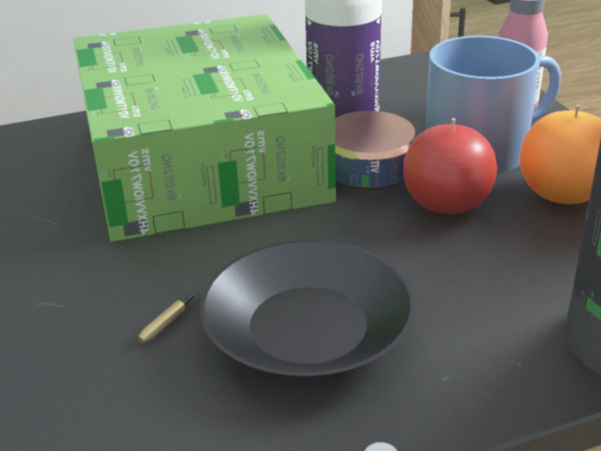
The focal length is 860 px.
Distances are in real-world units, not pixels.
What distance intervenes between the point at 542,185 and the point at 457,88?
0.346 ft

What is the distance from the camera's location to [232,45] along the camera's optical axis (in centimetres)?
76.1

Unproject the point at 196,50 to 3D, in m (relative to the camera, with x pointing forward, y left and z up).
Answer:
(0.753, 0.090, 0.152)

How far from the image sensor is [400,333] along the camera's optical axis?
0.53 m

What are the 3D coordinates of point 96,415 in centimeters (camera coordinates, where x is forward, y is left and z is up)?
(51.6, 12.2, -11.4)

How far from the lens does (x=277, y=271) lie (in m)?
0.61

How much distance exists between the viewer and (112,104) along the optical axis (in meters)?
0.67

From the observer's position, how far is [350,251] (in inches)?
24.10

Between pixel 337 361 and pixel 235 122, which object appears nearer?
pixel 337 361

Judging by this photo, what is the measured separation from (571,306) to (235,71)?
1.095ft

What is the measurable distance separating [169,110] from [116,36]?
0.17 m

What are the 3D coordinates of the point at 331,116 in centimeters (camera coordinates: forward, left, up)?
(66.3, -2.4, 8.4)

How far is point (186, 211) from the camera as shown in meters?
0.67

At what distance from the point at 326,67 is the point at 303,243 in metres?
0.22

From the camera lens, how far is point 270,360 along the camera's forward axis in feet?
1.77

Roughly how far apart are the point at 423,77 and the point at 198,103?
0.32 m

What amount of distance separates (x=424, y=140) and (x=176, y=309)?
0.23m

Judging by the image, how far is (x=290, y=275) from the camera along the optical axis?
2.004 feet

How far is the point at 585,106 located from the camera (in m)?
2.23
